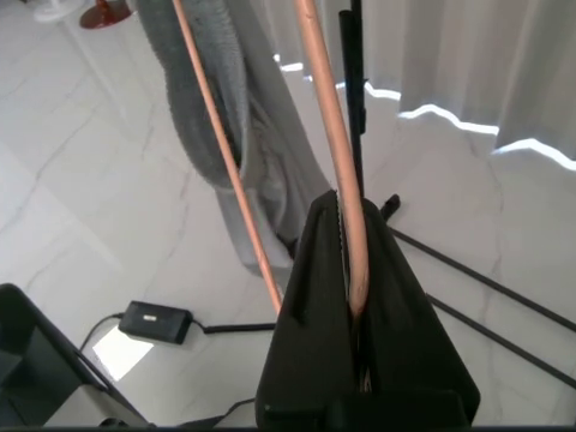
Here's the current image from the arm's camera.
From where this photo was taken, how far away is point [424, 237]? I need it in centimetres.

122.8 cm.

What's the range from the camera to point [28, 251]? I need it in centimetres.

152.0 cm.

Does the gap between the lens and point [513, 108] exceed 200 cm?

No.

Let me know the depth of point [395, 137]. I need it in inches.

59.2 in.

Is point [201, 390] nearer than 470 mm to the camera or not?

No.

